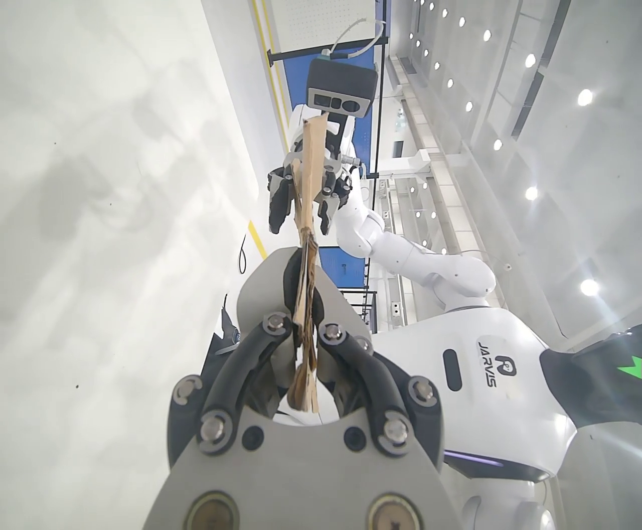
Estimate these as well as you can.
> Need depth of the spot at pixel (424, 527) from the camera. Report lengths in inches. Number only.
1.7
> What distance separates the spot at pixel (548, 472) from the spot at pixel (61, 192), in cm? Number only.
72.2
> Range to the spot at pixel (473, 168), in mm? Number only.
4967
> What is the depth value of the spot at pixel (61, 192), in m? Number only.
0.208
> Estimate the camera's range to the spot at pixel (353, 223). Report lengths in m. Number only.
0.561
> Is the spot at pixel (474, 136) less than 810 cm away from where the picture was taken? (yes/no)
yes
